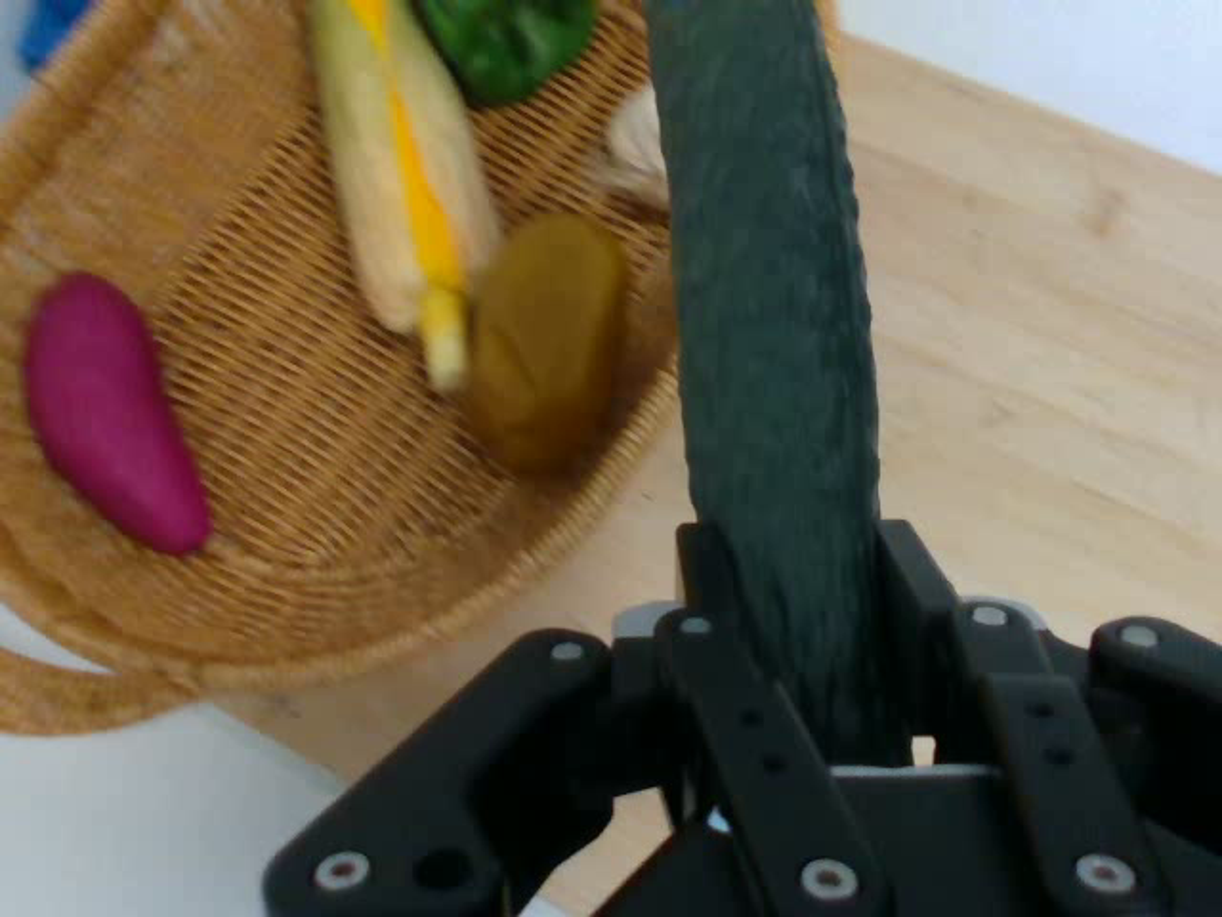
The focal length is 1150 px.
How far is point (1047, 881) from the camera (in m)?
0.092
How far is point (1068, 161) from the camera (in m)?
0.462
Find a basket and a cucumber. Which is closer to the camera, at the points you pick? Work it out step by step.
Basket: pixel (163, 161), depth ≈ 47.2 cm
Cucumber: pixel (778, 390), depth ≈ 18.4 cm
Depths: 18.4 < 47.2
Answer: cucumber
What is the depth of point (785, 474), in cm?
18.2
